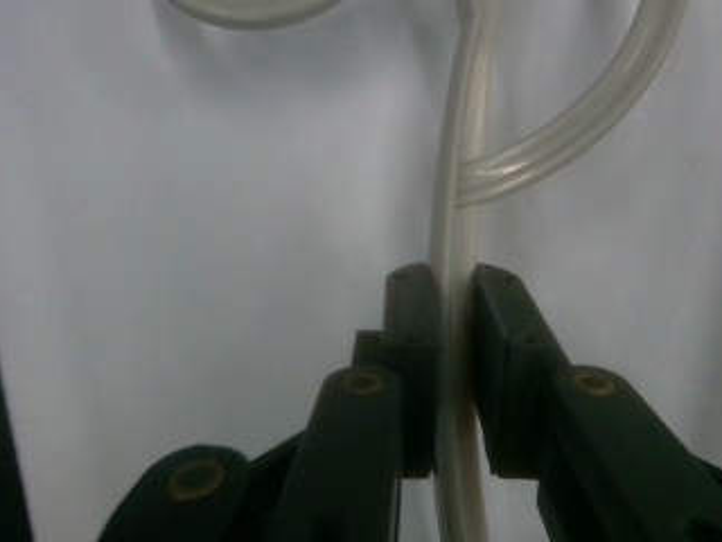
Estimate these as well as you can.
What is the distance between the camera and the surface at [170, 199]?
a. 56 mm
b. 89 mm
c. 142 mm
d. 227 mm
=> c. 142 mm
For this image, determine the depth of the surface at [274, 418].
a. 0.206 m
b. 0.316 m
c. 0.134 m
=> c. 0.134 m
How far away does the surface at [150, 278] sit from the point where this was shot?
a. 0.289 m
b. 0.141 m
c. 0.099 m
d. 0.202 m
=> b. 0.141 m
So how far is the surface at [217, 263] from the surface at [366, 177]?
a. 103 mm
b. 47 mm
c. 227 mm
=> b. 47 mm
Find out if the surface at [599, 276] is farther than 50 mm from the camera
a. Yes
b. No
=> a. Yes
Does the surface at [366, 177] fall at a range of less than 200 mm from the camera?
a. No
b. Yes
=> b. Yes
